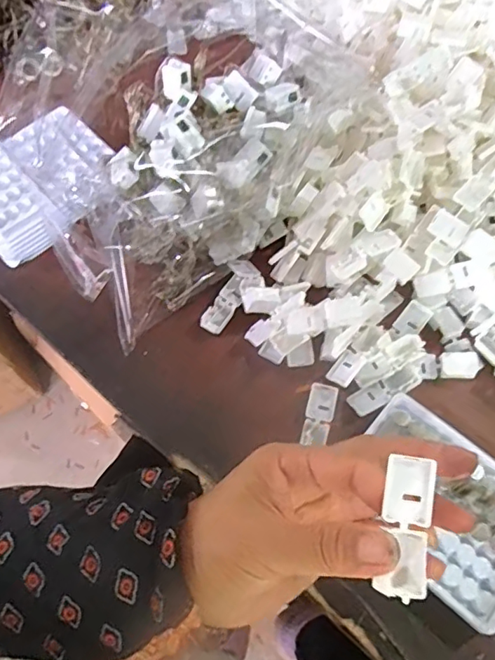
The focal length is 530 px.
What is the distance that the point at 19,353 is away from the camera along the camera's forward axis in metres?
1.07

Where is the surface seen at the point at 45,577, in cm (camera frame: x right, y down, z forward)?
(-9.6, 11.7, 24.7)

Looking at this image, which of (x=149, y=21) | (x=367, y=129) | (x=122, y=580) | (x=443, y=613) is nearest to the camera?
(x=122, y=580)

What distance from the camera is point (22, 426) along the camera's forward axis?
1.14 metres

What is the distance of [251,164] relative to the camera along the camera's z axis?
1.279ft

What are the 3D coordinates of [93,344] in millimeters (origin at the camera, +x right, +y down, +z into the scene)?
(-123, 11, 420)

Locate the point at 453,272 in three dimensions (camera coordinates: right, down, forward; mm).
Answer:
(158, -44, 409)

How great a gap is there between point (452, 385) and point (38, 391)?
0.94 m

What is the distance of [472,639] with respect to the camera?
0.33 metres

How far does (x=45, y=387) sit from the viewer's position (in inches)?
44.67

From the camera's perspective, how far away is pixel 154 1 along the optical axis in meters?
0.56

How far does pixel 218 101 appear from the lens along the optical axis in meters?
0.41

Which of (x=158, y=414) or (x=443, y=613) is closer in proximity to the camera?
(x=443, y=613)

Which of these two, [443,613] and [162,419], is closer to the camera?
[443,613]

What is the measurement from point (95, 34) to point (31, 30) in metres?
0.07

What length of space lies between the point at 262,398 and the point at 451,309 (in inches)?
6.53

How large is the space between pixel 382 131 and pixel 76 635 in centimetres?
41.5

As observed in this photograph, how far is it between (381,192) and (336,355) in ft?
0.42

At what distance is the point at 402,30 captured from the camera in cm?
43.9

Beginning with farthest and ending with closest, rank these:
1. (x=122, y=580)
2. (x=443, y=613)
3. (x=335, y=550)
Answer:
(x=443, y=613) > (x=122, y=580) > (x=335, y=550)

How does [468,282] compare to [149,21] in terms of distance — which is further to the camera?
[149,21]

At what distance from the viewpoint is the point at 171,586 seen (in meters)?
0.23

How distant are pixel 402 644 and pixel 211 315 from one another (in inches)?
10.30
